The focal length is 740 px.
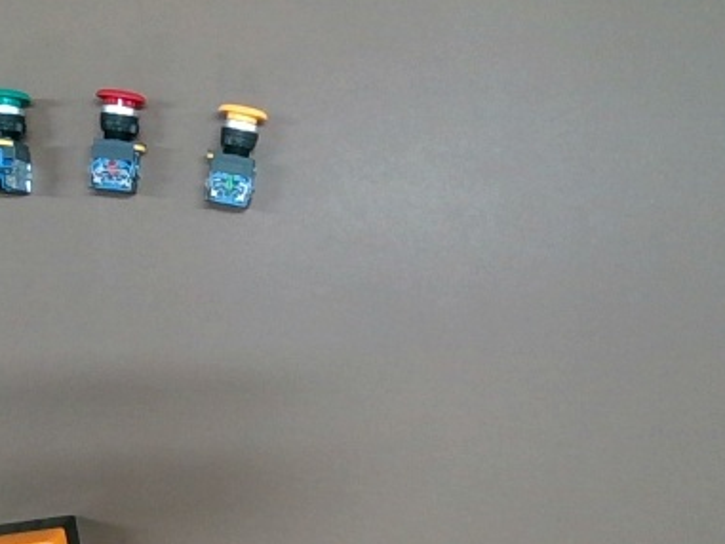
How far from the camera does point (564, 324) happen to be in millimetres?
634

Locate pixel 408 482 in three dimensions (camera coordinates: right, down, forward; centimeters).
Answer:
(3.8, 18.0, 62.3)

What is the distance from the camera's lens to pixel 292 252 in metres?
0.610

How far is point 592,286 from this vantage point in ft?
2.087

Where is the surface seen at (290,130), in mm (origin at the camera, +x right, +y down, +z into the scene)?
(-60, -115, 609)

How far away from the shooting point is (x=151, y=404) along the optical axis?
0.599 metres

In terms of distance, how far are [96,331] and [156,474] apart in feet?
0.431

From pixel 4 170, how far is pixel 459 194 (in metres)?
0.363

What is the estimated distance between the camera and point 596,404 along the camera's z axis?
2.094 feet

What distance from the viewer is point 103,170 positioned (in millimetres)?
567

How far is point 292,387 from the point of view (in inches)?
24.06

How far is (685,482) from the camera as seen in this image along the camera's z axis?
647mm

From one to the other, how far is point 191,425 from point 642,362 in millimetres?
385

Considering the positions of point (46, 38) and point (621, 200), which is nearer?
point (46, 38)

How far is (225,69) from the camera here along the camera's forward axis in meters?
0.603

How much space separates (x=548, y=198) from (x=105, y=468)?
0.435m

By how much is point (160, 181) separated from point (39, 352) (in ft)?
0.577

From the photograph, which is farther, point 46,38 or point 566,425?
point 566,425

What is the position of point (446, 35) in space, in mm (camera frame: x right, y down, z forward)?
(66, -190, 620)

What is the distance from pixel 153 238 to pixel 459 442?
1.013 feet
